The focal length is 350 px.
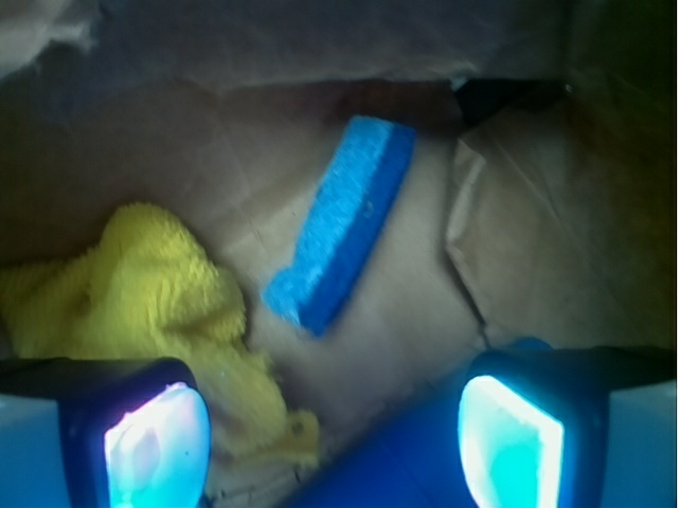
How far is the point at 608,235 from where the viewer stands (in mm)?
121

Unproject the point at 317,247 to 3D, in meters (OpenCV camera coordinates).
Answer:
(-0.001, -0.003, 0.095)

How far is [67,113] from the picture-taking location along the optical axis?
68 millimetres

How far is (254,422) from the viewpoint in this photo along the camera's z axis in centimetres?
7.9

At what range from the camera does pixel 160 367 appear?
0.06 metres

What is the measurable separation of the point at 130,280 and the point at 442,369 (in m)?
0.10

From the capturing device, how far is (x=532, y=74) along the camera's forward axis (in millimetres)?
77

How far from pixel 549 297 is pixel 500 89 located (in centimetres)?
7.6

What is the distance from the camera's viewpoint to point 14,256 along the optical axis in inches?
3.40

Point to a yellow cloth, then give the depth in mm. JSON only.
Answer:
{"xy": [138, 295], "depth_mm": 79}

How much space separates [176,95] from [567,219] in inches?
5.33

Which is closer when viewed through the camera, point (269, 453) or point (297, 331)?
point (269, 453)

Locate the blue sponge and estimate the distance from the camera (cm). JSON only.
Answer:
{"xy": [344, 222], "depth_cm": 9.6}

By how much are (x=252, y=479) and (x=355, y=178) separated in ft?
0.32

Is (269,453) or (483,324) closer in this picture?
(269,453)

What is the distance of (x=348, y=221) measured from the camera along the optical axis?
0.10m

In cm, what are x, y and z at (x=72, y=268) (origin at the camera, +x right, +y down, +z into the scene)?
(-7.2, 0.3, 9.7)

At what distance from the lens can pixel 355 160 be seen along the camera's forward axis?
0.10m
